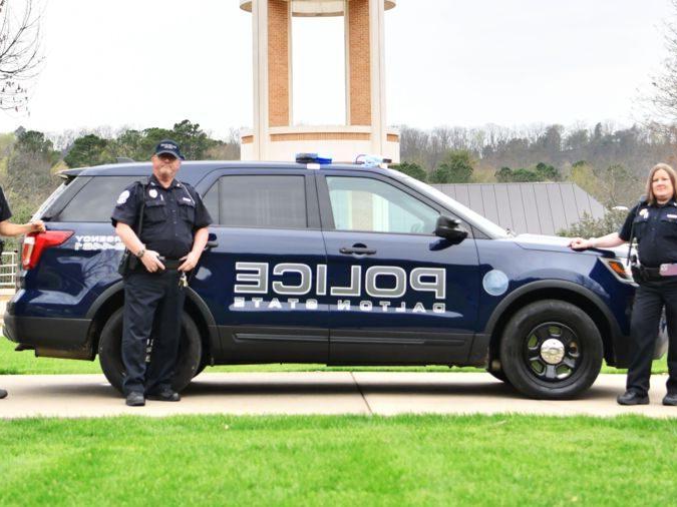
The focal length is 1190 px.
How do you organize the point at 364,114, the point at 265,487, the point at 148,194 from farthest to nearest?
1. the point at 364,114
2. the point at 148,194
3. the point at 265,487

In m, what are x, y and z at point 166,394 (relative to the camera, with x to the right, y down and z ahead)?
(-1.22, 1.00, 8.44)

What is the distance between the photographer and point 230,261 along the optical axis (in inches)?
335

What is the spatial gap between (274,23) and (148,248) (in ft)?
99.2

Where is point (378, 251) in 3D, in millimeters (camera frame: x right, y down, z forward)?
(286, -11, 8505)

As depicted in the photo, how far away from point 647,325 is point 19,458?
4.43 m

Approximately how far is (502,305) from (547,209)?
3751 cm

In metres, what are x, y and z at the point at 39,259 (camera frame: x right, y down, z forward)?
(-2.16, 0.04, 8.60)

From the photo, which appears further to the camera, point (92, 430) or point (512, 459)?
point (92, 430)

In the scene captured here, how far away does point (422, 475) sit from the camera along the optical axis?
537cm

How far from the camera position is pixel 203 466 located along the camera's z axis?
558 centimetres

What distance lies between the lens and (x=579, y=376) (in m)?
8.56

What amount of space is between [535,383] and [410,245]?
1327 millimetres

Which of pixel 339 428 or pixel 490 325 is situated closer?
pixel 339 428

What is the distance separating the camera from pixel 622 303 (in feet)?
28.2

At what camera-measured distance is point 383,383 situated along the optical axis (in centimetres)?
989

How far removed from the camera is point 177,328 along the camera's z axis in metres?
8.28

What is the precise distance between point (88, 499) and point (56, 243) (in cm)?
391

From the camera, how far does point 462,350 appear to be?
853 centimetres

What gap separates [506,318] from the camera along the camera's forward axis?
867cm

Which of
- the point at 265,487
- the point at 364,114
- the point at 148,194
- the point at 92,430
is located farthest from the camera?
the point at 364,114

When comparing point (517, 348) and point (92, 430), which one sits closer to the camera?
point (92, 430)

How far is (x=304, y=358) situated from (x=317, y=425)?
157 cm
